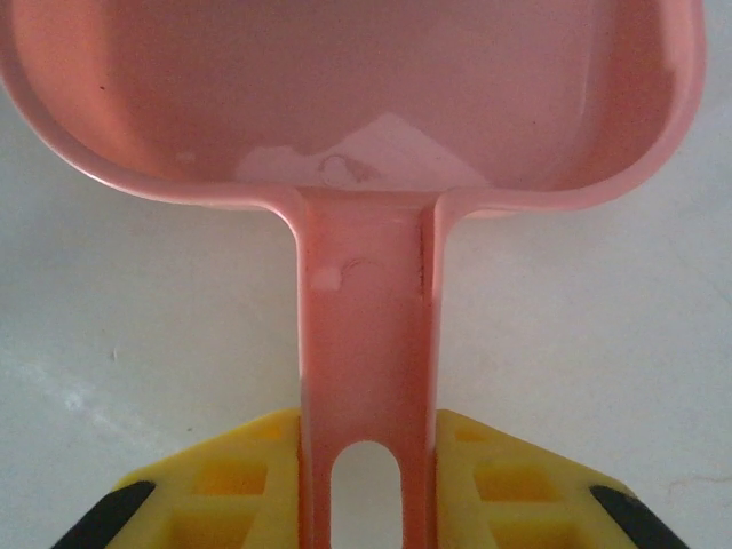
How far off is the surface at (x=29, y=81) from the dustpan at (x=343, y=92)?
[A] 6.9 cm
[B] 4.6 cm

A

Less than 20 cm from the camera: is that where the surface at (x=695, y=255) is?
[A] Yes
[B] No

A

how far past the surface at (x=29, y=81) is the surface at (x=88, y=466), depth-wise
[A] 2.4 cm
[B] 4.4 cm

A

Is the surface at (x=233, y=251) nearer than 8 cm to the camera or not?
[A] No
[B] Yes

A

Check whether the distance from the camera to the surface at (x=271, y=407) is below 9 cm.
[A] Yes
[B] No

B

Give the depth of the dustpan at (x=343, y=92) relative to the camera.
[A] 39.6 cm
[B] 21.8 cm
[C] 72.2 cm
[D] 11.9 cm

D

